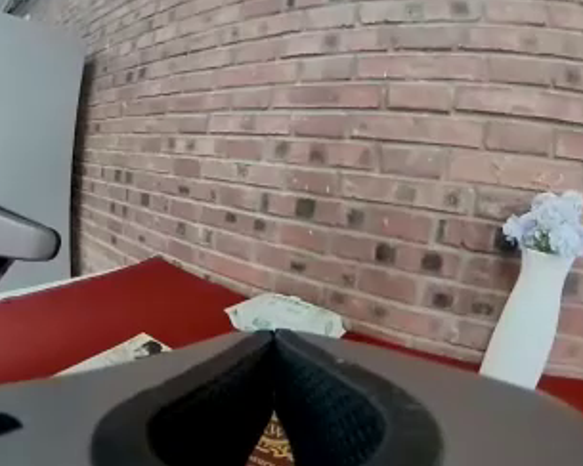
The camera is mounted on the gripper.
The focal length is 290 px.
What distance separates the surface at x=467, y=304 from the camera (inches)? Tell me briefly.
From where the picture was taken, the surface at x=467, y=304 is about 18.9 in away.

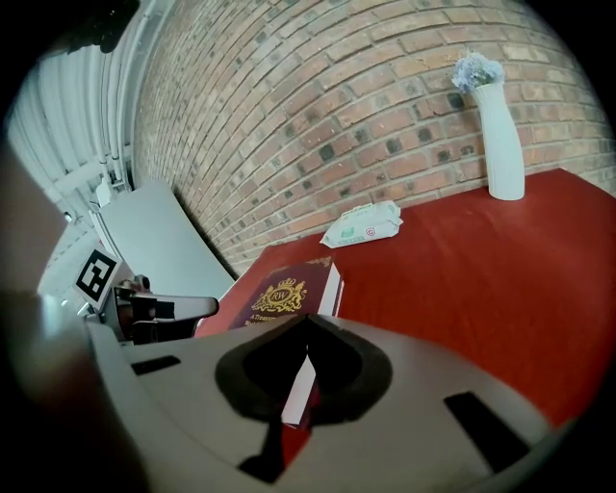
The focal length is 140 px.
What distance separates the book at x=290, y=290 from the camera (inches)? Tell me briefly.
From where the picture was taken, the book at x=290, y=290 is about 8.2 in away.

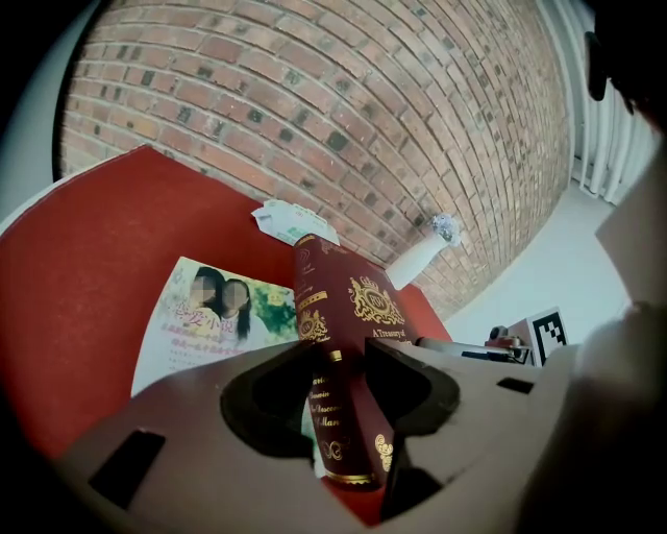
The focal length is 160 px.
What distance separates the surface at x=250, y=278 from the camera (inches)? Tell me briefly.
From where the picture was taken, the surface at x=250, y=278 is about 7.1 in away.

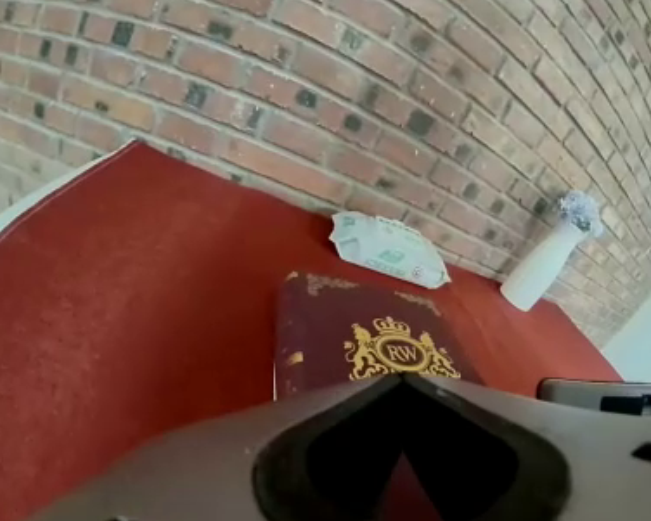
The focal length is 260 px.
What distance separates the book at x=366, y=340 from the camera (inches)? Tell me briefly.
From where the picture was taken, the book at x=366, y=340 is about 7.2 in away.

